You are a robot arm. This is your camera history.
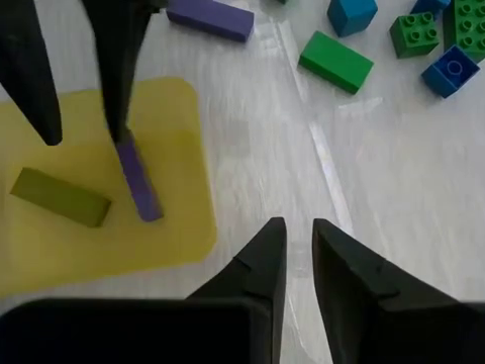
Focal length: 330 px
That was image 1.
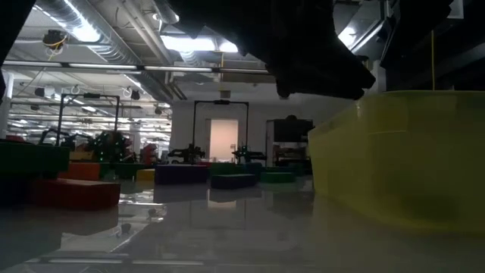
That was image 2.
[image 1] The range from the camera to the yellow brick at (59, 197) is 26cm.
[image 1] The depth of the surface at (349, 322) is 7cm.
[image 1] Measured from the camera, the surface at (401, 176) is 29cm away.
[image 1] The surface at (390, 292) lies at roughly 6cm from the camera.
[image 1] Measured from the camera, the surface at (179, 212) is 28cm away.
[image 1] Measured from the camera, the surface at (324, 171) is 29cm away.
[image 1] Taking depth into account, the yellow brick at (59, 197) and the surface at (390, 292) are 27cm apart.
